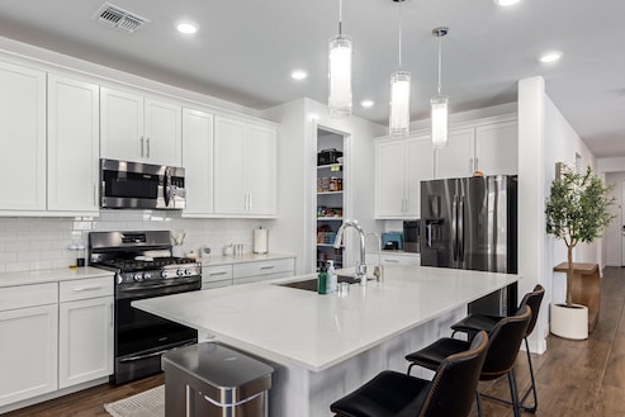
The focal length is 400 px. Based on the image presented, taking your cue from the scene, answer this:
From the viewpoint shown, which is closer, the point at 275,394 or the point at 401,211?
the point at 275,394

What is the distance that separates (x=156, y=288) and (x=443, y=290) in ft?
7.43

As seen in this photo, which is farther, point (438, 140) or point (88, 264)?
point (88, 264)

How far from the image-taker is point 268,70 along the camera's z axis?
3779 millimetres

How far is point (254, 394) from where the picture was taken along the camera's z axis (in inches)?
59.6

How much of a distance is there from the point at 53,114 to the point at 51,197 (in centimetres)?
63

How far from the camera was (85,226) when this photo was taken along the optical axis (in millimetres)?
3434

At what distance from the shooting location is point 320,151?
563 centimetres

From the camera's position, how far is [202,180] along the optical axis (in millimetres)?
4080

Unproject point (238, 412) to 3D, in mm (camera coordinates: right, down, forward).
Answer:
(-283, 781, 1481)

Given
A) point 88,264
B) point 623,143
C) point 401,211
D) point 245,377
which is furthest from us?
point 623,143

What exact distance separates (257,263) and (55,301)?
6.49ft

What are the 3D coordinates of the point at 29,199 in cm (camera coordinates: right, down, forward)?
(-210, -6, 285)

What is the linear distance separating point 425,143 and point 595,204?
6.33 feet

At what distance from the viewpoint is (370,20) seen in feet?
9.40

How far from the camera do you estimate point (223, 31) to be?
300 cm

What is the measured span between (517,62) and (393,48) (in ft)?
3.98

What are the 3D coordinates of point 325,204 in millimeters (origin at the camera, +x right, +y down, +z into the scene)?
(167, -47, 5658)

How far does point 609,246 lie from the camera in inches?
423

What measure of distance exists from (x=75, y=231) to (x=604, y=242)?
471 inches

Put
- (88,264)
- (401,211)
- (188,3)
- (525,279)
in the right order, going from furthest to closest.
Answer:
(401,211), (525,279), (88,264), (188,3)

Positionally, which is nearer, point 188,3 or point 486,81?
point 188,3

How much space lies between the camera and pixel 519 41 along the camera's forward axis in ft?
10.7
